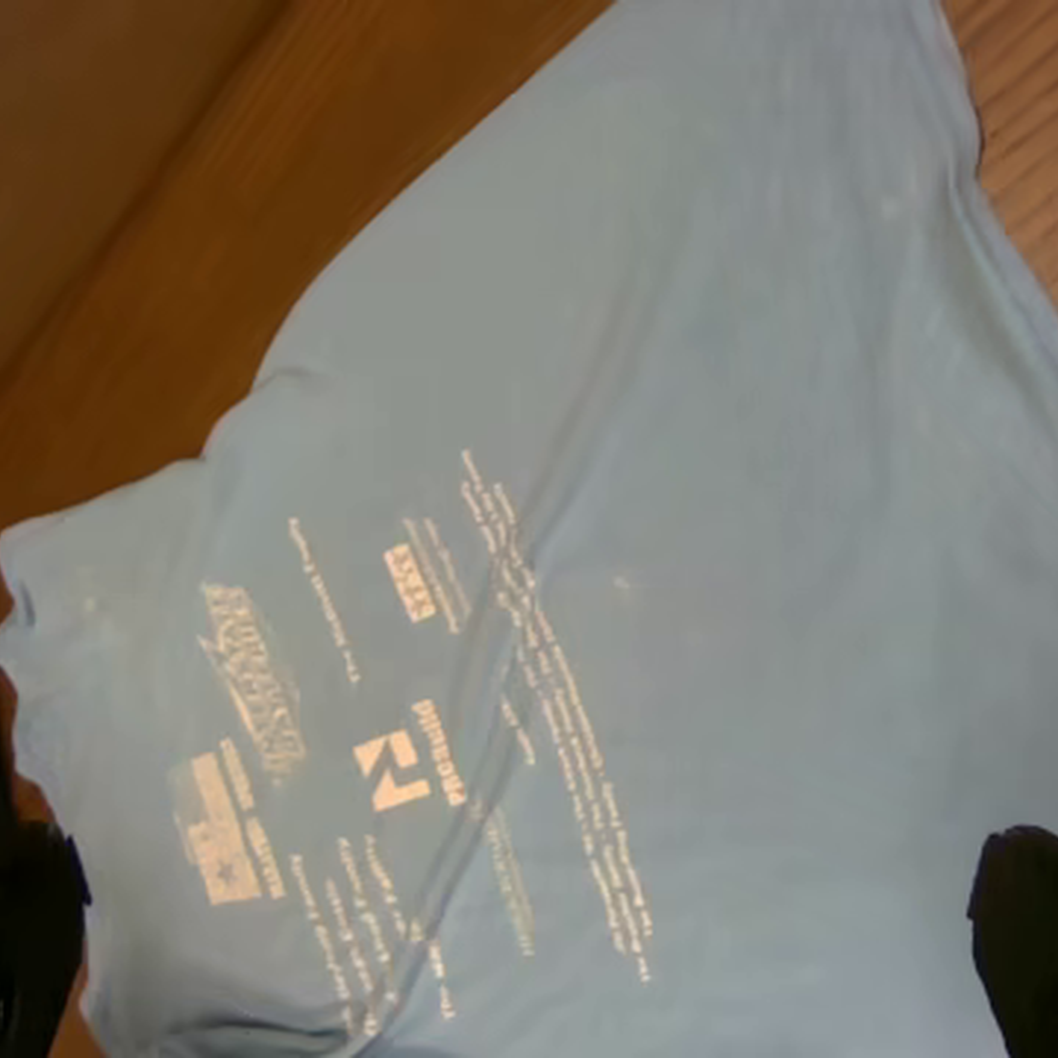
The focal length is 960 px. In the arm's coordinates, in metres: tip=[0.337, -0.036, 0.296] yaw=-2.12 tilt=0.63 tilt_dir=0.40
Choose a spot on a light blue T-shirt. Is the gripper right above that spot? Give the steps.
Light blue T-shirt: pixel (648, 601)
Going straight down, the gripper lands at: (946, 569)
Error right in the picture ≈ -0.123 m
Error up in the picture ≈ -0.024 m
Picture right, in the arm's axes = (cos(yaw), sin(yaw)) = (cos(-2.12), sin(-2.12)) = (-0.522, -0.853)
Picture up, in the arm's axes = (-sin(yaw), cos(yaw)) = (0.853, -0.522)
Move = error right * picture right + error up * picture up = -0.123 * (-0.522, -0.853) + (-0.024) * (0.853, -0.522) = (0.044, 0.117) m
Target = tip + move = (0.337, -0.036) + (0.044, 0.117) = (0.381, 0.081) m
Length of the move = sqrt(0.044^2 + 0.117^2) = 0.125 m
Lined up (within 0.02 m)? 0.125 >= 0.02, so no
